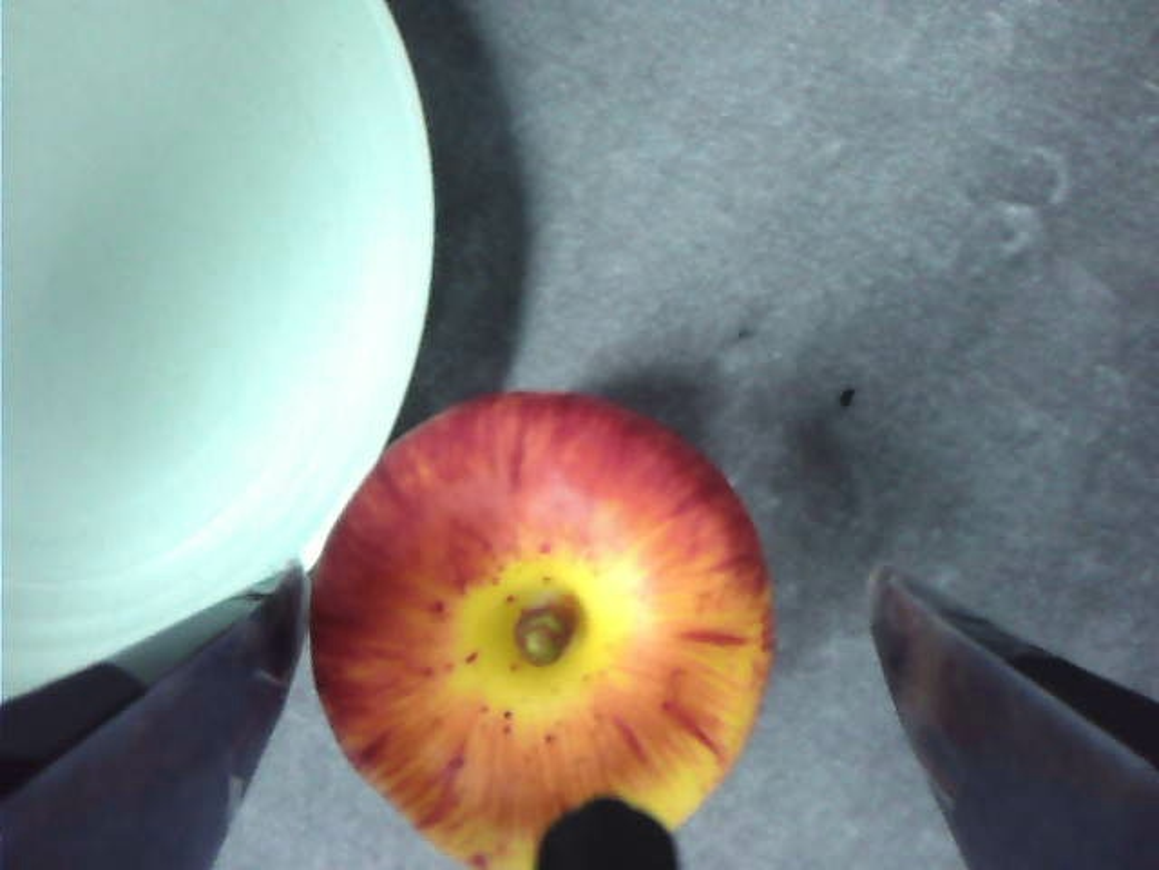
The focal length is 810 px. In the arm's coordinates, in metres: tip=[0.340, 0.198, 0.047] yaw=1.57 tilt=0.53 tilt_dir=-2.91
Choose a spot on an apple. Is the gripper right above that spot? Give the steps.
Apple: pixel (540, 608)
Going straight down, the gripper lands at: (593, 590)
Offset right in the image ≈ -0.004 m
Offset up in the image ≈ -0.001 m
Image right, in the arm's axes = (cos(yaw), sin(yaw)) = (cos(1.57), sin(1.57)) = (0.001, 1.000)
Image up, in the arm's axes = (-sin(yaw), cos(yaw)) = (-1.000, 0.001)
Move = offset right · image right + offset up · image up = -0.004 · (0.001, 1.000) + (-0.001) · (-1.000, 0.001) = (0.001, -0.004) m
Goal = tip + move = (0.340, 0.198) + (0.001, -0.004) = (0.341, 0.194) m
Distance to move = √(0.001² + (-0.004)²) = 0.004 m
Lined up (within 0.02 m)? 0.004 < 0.02, so yes
